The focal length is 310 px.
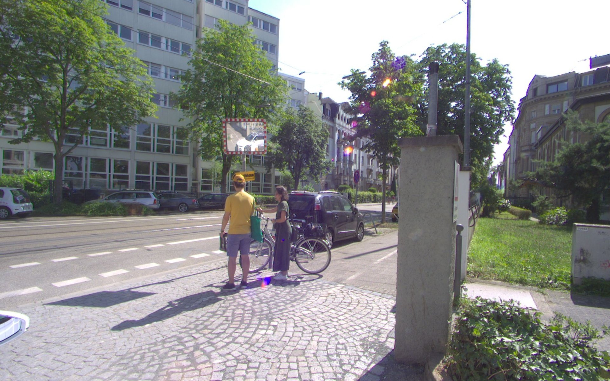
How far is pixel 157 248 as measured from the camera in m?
8.43

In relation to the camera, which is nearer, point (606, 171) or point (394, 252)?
point (394, 252)

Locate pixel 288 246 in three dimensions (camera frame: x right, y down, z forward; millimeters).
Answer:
(-297, 865, 5630)

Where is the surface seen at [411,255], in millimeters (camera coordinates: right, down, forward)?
(2761, 1477, 8128)

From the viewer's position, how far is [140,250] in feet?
26.5

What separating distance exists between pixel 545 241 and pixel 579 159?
29.6ft

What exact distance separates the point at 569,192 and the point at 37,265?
20.6m

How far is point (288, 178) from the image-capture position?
47.3m

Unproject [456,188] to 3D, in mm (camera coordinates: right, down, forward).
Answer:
(1282, -67, 2642)

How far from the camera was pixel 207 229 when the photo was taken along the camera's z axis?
1278 cm

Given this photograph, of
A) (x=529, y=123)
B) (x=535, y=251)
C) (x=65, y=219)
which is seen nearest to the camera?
(x=535, y=251)

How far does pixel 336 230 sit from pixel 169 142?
3249 centimetres

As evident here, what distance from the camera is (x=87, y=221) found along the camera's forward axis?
14.2 metres

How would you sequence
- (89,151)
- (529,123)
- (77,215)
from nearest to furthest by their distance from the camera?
(77,215), (89,151), (529,123)

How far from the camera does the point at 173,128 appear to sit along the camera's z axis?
3245 centimetres

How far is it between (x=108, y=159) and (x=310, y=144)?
20.6m

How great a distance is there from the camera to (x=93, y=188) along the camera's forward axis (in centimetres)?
2345

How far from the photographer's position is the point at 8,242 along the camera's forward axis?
8352mm

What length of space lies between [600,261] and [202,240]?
9.29 m

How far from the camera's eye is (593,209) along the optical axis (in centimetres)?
1583

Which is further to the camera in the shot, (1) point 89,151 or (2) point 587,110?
(1) point 89,151

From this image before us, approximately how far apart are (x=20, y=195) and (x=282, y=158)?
2510 cm

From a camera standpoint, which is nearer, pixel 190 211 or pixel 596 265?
pixel 596 265
